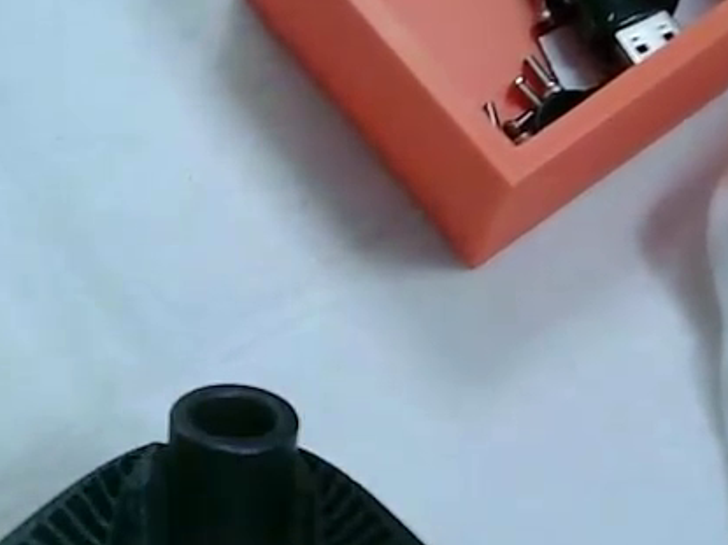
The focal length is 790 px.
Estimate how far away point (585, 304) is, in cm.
18.4
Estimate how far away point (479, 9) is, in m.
0.200
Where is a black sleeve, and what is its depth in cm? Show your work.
Position in the image: (232, 524)
Endpoints: (160, 505), (291, 520)
Span in pixels = sqrt((291 - 160)^2 + (520 - 505)^2) = 132 px
Real span: about 2.1 cm
Distance from the camera = focal length * real span / span in pixels = 790 * 2.1 / 132 = 12.6 cm
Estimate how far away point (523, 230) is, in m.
0.185
